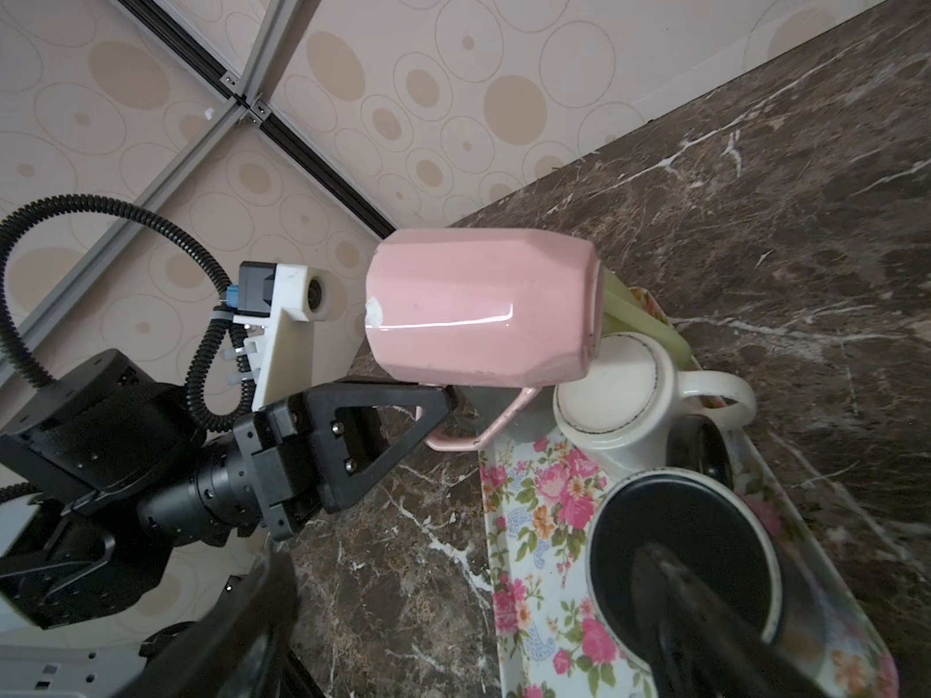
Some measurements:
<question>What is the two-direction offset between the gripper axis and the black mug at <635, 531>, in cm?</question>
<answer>8.0 right; 6.9 down</answer>
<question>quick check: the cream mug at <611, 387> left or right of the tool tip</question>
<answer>right</answer>
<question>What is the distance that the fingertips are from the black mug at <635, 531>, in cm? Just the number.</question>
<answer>12.4</answer>
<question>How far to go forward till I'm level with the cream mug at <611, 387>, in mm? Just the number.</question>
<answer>150</answer>
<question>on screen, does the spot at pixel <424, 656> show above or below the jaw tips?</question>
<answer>below</answer>
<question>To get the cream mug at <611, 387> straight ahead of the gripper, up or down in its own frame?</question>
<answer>down</answer>
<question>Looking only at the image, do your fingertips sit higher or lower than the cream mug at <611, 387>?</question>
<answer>lower</answer>
